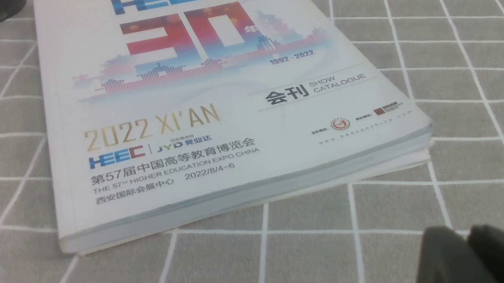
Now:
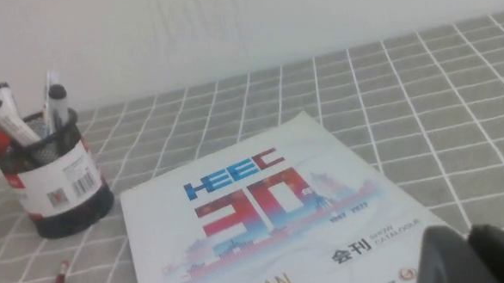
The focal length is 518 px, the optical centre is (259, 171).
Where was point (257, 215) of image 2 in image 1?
[191, 43]
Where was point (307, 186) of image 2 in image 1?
[252, 23]
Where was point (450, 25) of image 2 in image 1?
out of view
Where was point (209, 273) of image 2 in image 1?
[127, 91]
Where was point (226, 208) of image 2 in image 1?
[157, 30]
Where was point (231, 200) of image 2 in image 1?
[164, 23]
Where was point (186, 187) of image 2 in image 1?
[113, 0]
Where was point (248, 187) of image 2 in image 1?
[186, 14]
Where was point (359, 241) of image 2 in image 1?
[298, 86]
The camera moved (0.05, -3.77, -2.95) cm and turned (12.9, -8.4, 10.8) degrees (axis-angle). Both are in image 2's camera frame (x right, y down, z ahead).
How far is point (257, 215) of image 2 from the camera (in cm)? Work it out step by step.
In image 1: (191, 43)
Lens distortion: small
With the camera's turn undone = (191, 43) rotated by (-12.9, 8.4, -10.8) degrees = (257, 170)
Parallax in y = 170 - 215 = -45 px
Pixels from centre = 170 - 171 = -1 px
Depth = (focal length * move down - pixels from centre * move ahead) / parallax = (518 * (-3.77) - (-1) * (-2.95)) / (-45) = (-1952.86 - 2.95) / (-45) = -1955.81 / (-45) = 43.5 cm
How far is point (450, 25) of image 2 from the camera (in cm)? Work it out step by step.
In image 1: out of view, so can't triangulate
Depth by eye ~ 72.7 cm
